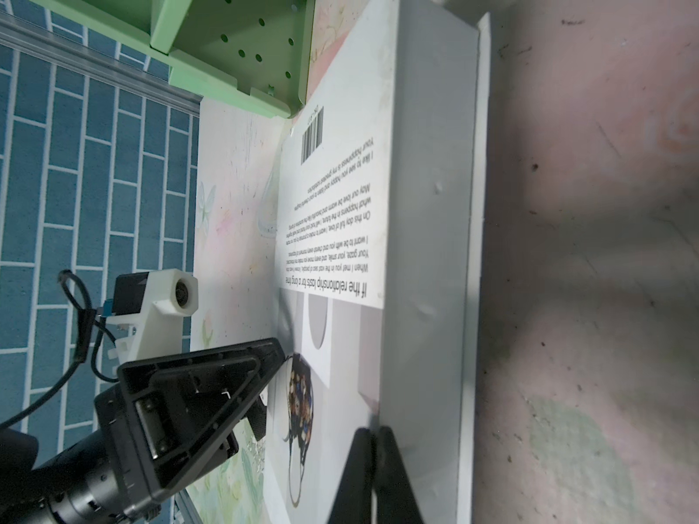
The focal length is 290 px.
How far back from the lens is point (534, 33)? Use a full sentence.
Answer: The depth at point (534, 33) is 14.0 cm.
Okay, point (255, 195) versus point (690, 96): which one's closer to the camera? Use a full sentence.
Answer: Of point (255, 195) and point (690, 96), the shallower in depth is point (690, 96).
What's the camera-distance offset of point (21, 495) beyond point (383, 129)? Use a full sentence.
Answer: The additional distance from the camera to point (21, 495), beyond point (383, 129), is 6.8 cm.
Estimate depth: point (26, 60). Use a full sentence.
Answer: The camera sees point (26, 60) at a depth of 53.5 cm.
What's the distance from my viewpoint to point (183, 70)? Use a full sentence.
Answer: Point (183, 70) lies at roughly 25.4 cm from the camera.
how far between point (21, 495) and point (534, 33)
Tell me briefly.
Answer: Straight-line distance, point (21, 495) to point (534, 33): 34.7 cm.
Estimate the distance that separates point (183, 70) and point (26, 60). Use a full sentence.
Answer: Taking depth into account, point (183, 70) and point (26, 60) are 50.5 cm apart.
